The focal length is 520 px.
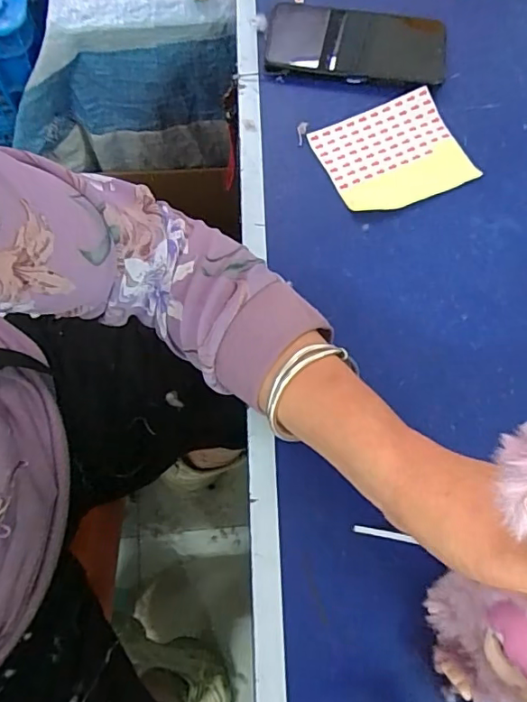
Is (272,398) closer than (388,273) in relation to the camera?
Yes

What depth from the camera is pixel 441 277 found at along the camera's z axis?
1.373ft

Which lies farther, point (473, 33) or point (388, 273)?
point (473, 33)

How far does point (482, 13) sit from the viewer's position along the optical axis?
0.502 metres

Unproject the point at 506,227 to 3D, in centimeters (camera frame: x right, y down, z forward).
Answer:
(20.3, -10.5, 43.6)

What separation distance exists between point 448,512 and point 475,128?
36.5 centimetres

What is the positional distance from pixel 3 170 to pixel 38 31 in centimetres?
41.8

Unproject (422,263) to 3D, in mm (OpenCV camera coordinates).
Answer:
(128, -72, 420)

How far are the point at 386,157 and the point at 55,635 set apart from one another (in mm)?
509

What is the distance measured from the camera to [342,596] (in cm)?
35.6

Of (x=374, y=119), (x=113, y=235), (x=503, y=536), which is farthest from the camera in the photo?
(x=374, y=119)

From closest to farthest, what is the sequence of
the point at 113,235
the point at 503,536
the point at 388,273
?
the point at 503,536 → the point at 113,235 → the point at 388,273

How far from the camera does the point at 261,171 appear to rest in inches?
17.30

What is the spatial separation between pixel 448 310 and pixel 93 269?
26.8 cm

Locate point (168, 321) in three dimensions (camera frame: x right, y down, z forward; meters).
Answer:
(-0.066, -0.022, 0.360)

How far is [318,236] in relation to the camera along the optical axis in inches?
16.56

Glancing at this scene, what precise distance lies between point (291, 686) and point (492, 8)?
24.01 inches

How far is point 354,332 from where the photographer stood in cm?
40.3

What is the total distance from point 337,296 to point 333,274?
18 mm

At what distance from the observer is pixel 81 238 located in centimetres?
30.0

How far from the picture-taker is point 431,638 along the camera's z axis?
0.347 metres

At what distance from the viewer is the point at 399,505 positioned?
27.1 cm
